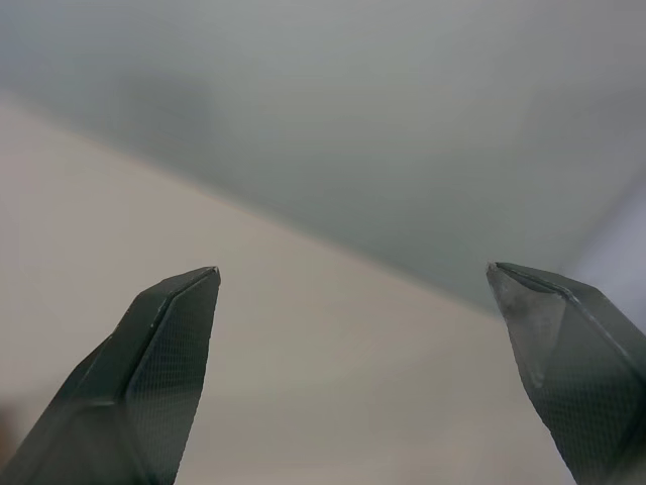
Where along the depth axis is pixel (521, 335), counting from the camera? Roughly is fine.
0.09 m

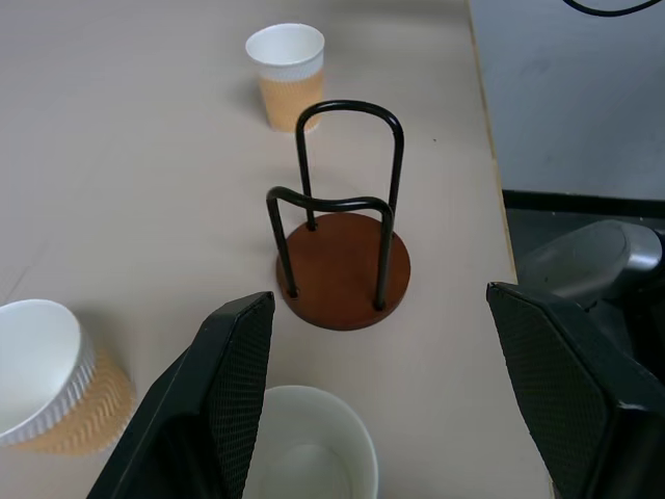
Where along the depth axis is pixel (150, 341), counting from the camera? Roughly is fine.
0.28 m

